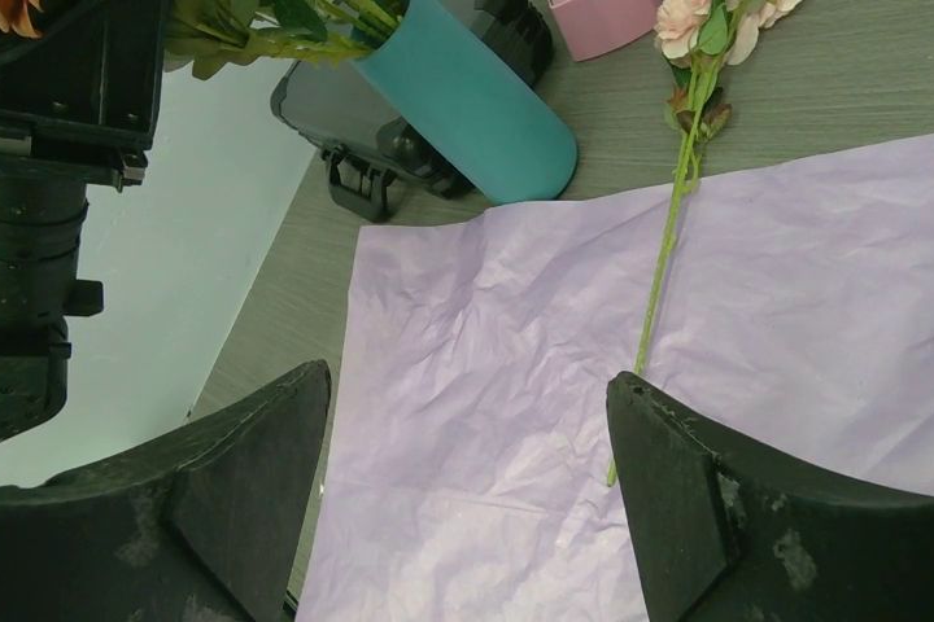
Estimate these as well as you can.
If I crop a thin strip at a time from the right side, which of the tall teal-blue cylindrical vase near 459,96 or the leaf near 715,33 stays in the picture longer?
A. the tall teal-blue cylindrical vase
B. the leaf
A.
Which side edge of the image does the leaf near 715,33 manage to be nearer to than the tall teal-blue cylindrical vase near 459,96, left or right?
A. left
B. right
B.
